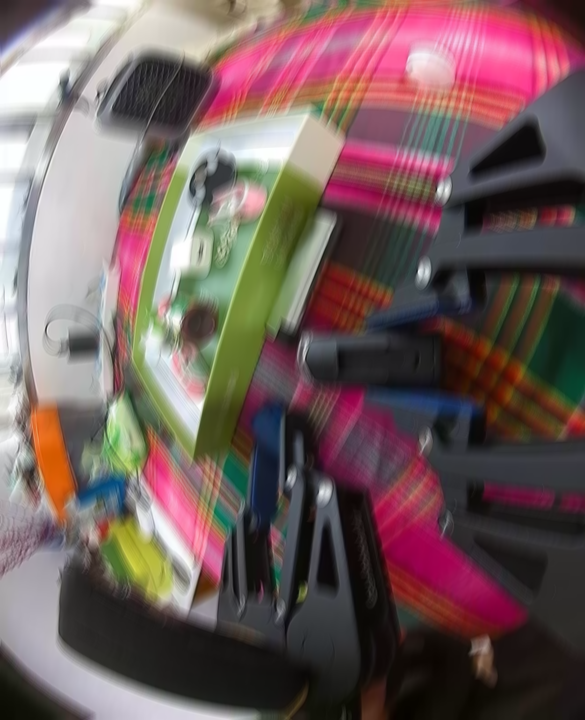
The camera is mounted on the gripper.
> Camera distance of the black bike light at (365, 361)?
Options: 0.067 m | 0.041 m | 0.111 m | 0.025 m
0.111 m
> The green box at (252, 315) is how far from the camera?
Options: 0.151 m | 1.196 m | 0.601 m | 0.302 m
0.151 m
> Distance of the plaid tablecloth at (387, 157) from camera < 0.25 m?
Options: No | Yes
Yes
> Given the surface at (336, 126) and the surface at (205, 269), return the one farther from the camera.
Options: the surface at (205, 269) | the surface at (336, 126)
the surface at (205, 269)
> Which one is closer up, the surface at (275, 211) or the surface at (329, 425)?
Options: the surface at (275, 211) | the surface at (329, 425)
the surface at (275, 211)
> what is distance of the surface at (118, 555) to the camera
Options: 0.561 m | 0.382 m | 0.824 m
0.382 m
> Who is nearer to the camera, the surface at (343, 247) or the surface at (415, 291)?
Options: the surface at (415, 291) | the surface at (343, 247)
the surface at (415, 291)
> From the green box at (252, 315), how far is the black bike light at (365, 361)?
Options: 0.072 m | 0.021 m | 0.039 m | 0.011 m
0.072 m
